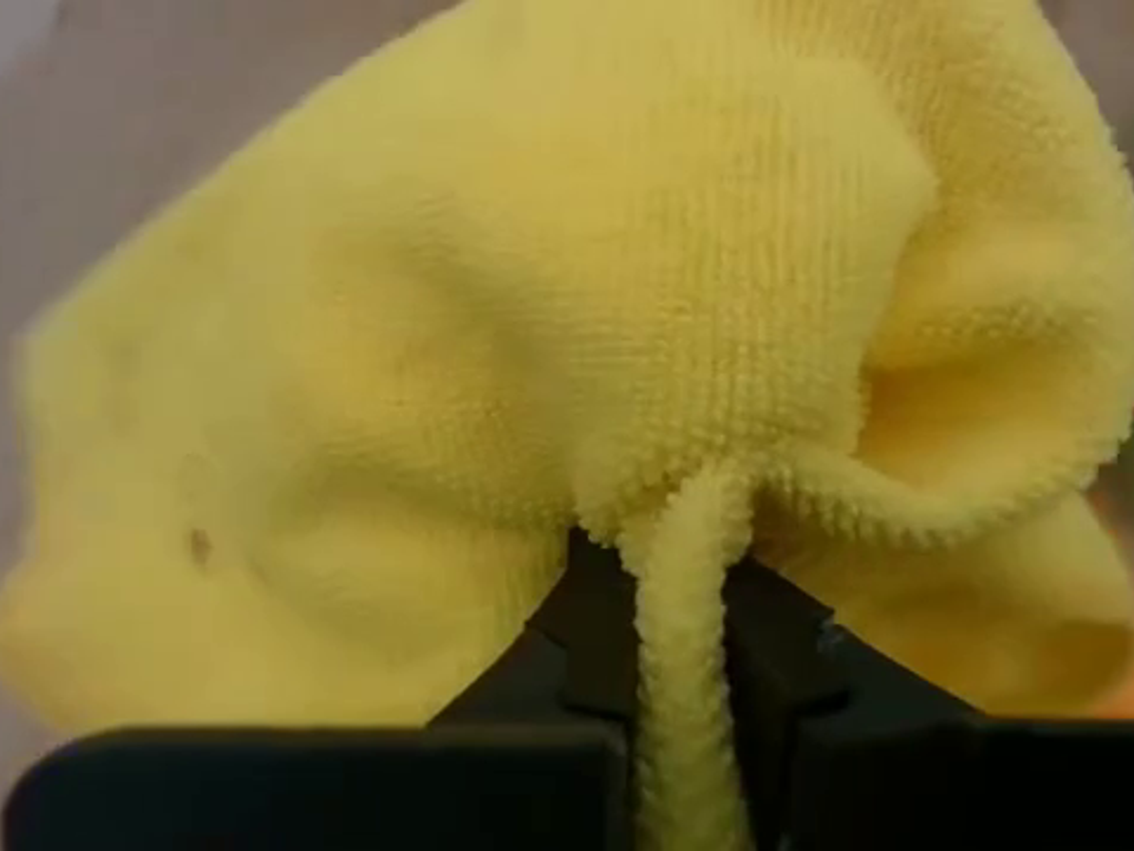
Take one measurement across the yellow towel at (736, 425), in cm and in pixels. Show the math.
True span ≈ 16.6 cm
Edges: (29, 425), (1125, 425)
Span in pixels = 1125 − 29 = 1096 px
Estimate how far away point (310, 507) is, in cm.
10.8
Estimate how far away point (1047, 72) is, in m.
0.090
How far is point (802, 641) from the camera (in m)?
0.069
